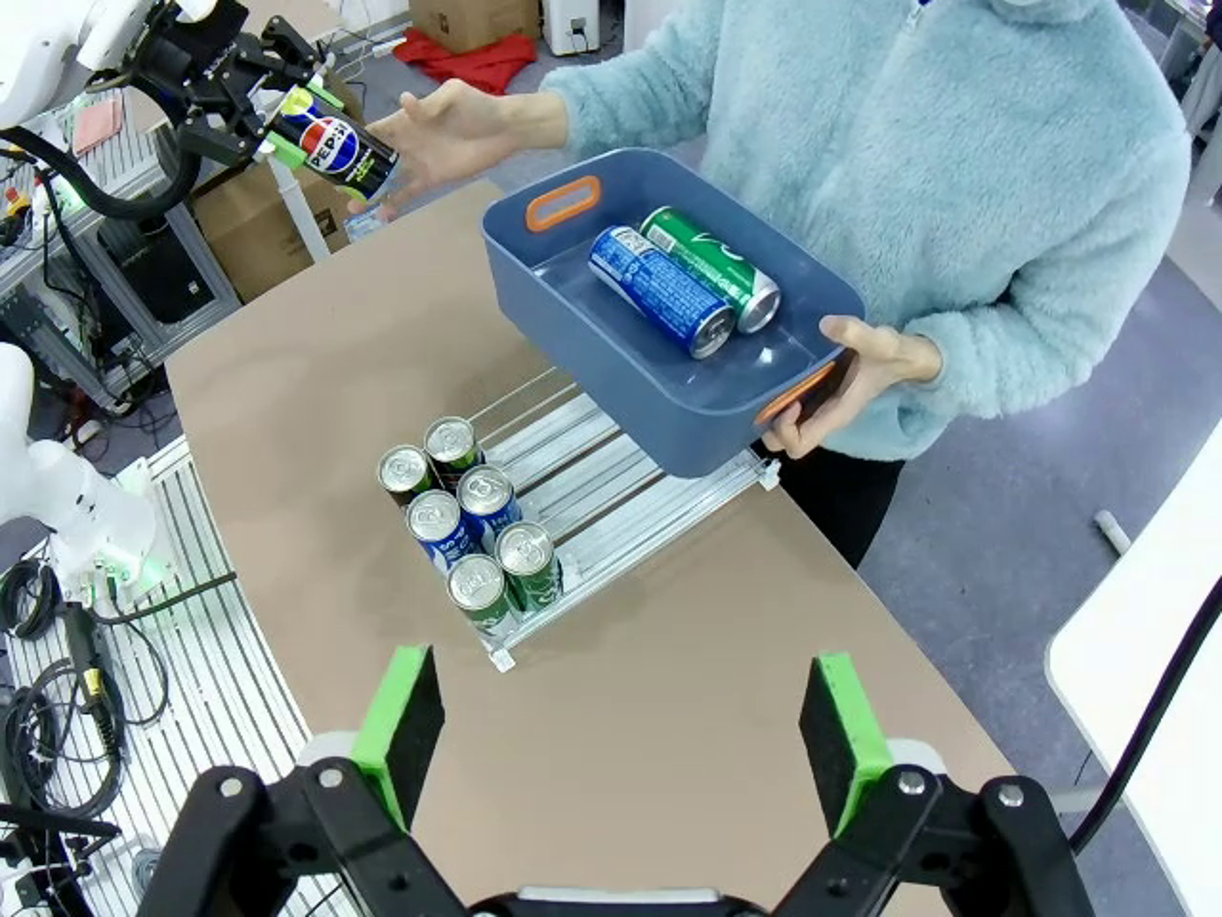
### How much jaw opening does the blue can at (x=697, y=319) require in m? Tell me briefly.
Somewhere near 0.047 meters.

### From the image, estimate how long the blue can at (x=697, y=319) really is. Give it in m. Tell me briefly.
That's around 0.141 meters.

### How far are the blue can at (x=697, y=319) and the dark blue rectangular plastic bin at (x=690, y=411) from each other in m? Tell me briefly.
I'd say 0.105 meters.

